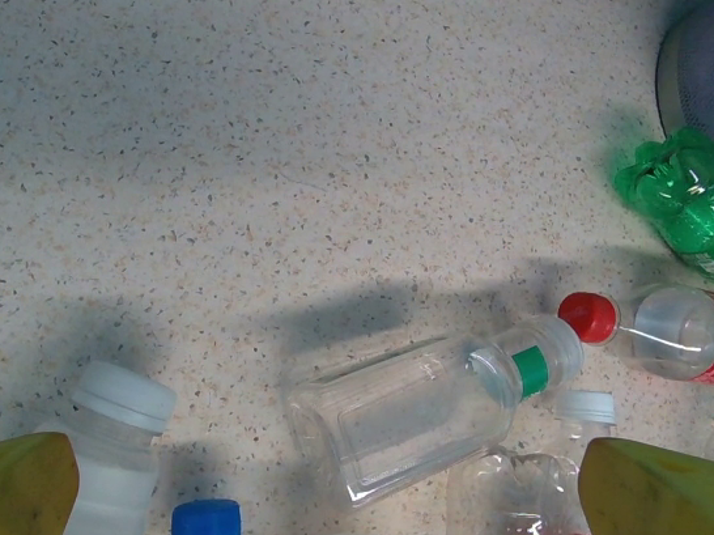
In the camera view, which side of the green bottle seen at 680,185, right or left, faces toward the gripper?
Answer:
Left
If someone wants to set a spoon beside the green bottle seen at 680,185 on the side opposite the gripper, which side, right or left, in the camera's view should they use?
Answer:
Right
